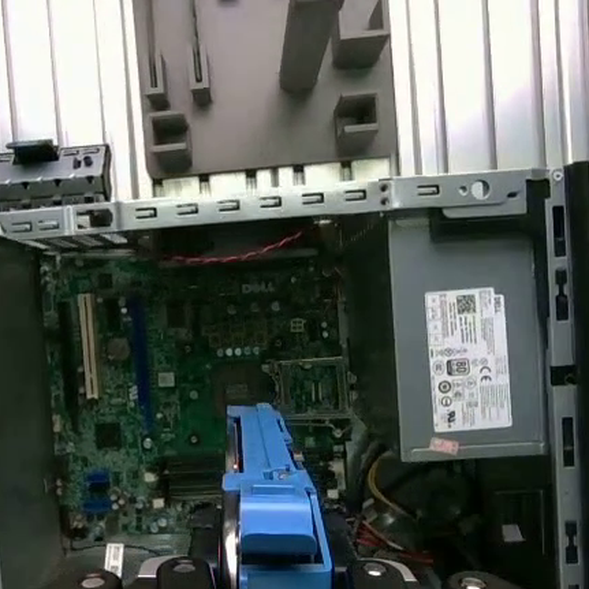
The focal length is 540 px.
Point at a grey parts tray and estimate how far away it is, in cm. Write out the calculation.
Pixel: (223, 108)
Endpoints: (142, 90), (391, 67)
Size in pixels = sqrt((391 - 142)**2 + (90 - 67)**2) = 250 px
True size ~ 20.4 cm
Depth = focal length * true size / size in pixels = 540 * 20.4 / 250 = 44.1 cm
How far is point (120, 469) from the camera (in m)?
0.452
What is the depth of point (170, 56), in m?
0.442
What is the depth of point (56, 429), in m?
0.449
